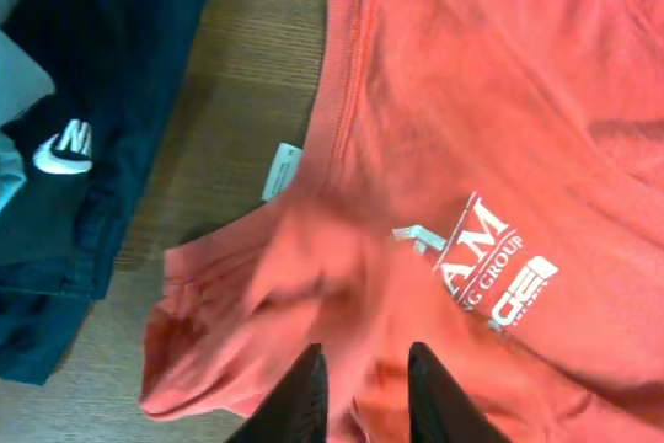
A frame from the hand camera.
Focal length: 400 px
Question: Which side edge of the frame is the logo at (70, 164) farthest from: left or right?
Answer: Right

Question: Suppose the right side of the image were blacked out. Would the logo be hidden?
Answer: No

